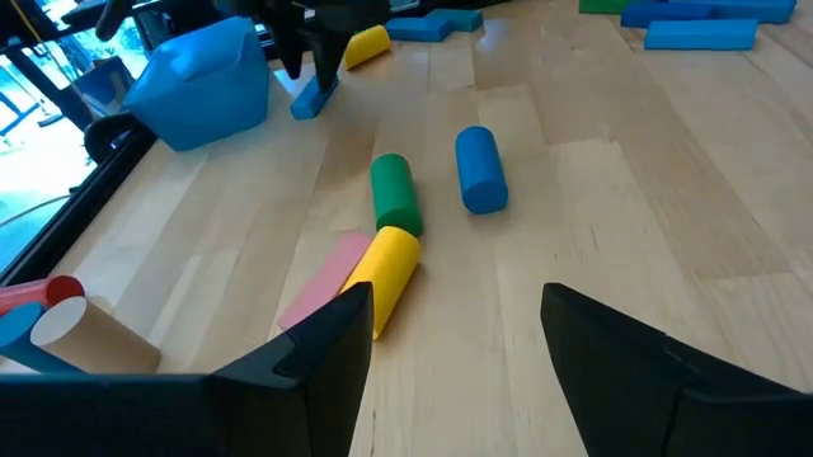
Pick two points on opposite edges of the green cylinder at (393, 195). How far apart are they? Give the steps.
Real span ≈ 2.9 cm
Endpoints: (373, 198), (416, 193)
Apparent span = √((416 - 373)² + (198 - 193)²) = 43 px
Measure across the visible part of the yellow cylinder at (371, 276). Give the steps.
Real span ≈ 3.0 cm
Endpoints: (354, 267), (401, 291)
Apparent span = √((401 - 354)² + (291 - 267)²) = 53 px
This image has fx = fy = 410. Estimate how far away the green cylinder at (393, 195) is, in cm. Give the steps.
Depth = focal length × real span / apparent span = 410 × 2.9 / 43 = 27.7 cm
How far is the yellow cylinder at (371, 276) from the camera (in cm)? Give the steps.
Depth = focal length × real span / apparent span = 410 × 3.0 / 53 = 23.2 cm
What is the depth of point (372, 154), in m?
0.36
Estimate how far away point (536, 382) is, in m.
0.20
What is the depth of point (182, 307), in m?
0.29
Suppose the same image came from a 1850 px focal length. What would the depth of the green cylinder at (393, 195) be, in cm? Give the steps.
Depth = focal length × real span / apparent span = 1850 × 2.9 / 43 = 124.8 cm
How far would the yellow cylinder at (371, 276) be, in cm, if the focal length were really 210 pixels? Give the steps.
Depth = focal length × real span / apparent span = 210 × 3.0 / 53 = 11.9 cm
